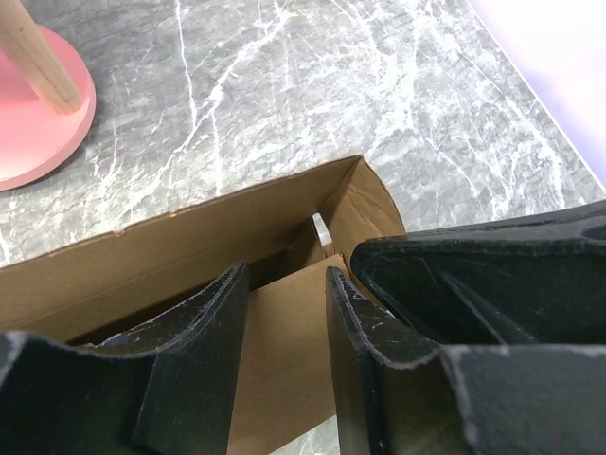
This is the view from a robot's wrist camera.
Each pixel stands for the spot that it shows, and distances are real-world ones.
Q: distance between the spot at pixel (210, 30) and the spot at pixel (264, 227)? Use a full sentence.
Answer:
The Euclidean distance from the spot at pixel (210, 30) to the spot at pixel (264, 227) measures 35.9 cm.
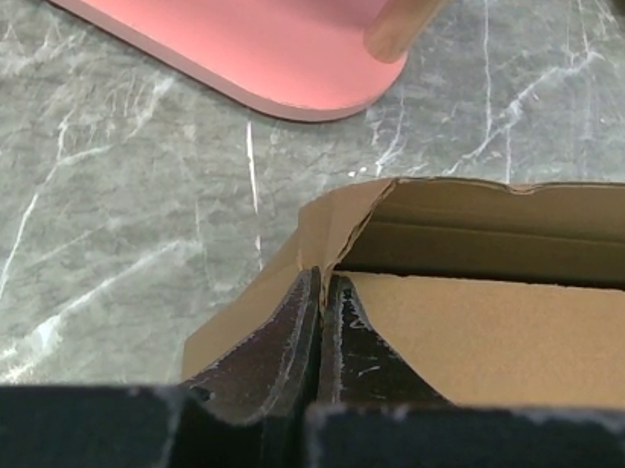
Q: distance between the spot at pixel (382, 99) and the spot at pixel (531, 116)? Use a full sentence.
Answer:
The Euclidean distance from the spot at pixel (382, 99) to the spot at pixel (531, 116) measures 14.3 cm.
